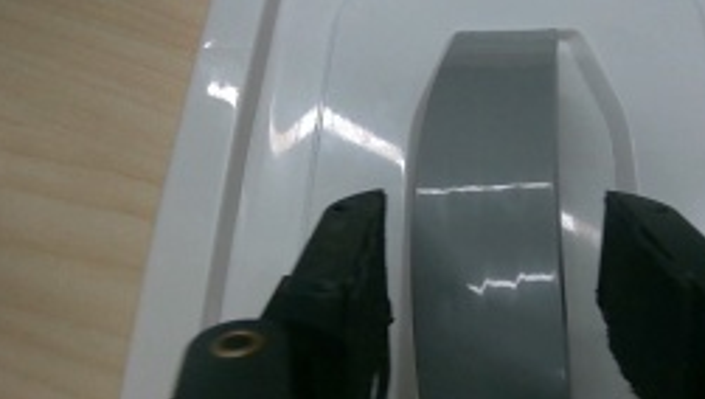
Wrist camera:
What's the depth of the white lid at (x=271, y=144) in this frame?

About 16.6 cm

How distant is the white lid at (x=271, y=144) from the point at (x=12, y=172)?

About 7.2 cm

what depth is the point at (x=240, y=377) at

About 6.5 cm

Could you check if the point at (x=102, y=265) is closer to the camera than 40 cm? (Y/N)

Y

